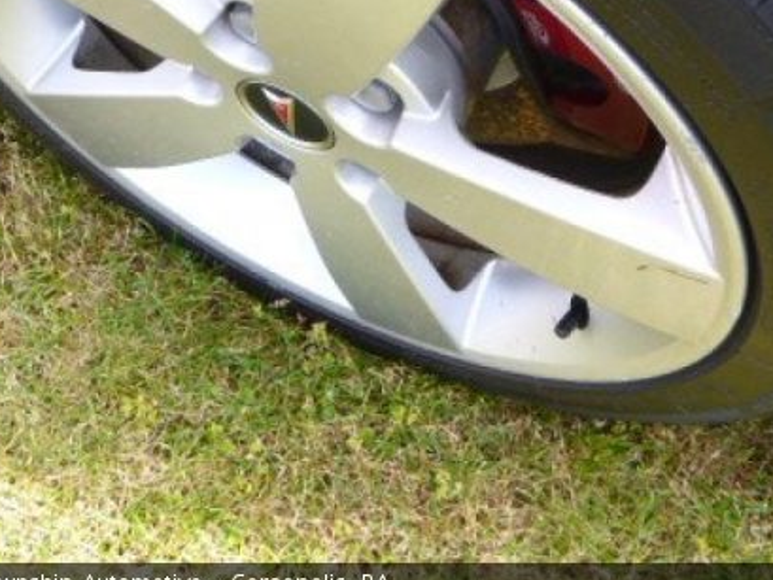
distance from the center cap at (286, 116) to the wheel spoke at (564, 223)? 0.17 m
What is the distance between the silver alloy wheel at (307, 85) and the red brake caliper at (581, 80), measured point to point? 0.18 m
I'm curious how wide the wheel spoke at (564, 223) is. 0.09 m
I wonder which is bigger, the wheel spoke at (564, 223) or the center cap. the wheel spoke
